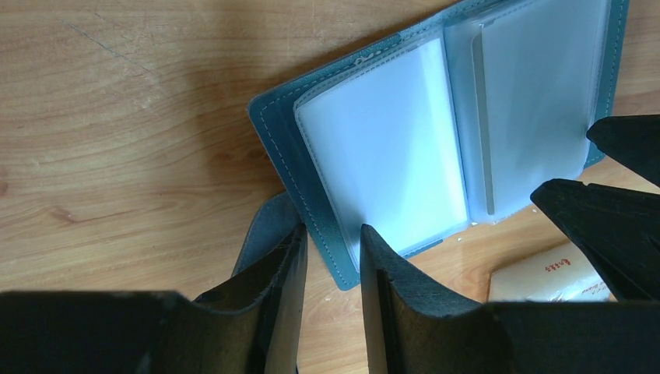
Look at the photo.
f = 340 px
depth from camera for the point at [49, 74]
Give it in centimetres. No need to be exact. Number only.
10
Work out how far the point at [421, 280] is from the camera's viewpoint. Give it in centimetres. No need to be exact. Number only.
9
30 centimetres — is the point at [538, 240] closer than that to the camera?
yes
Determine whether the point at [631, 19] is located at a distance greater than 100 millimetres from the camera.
yes
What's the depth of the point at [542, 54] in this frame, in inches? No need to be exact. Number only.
5
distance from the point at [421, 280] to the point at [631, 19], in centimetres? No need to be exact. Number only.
16
